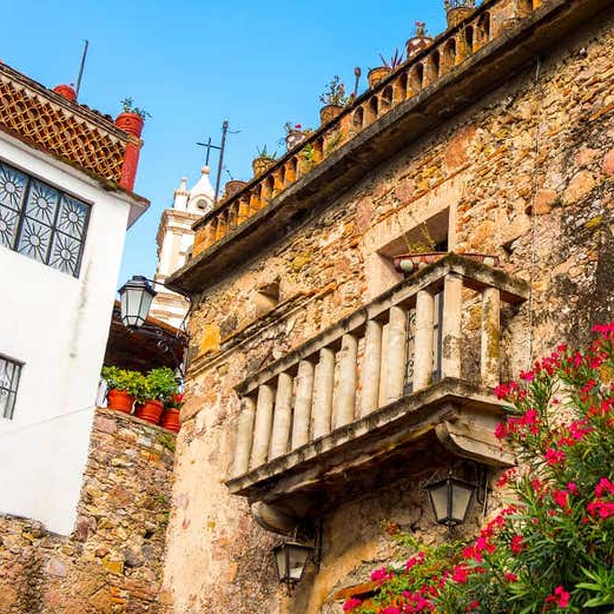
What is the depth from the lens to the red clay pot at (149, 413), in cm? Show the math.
Opposite edges: (135, 411), (163, 411)
Real span across the view ≈ 27.7 cm
Span in pixels = 163 - 135 = 28 px
Focal length ≈ 1180 px
Depth = focal length · real span / span in pixels = 1180 · 27.7 / 28 = 1167.4 cm
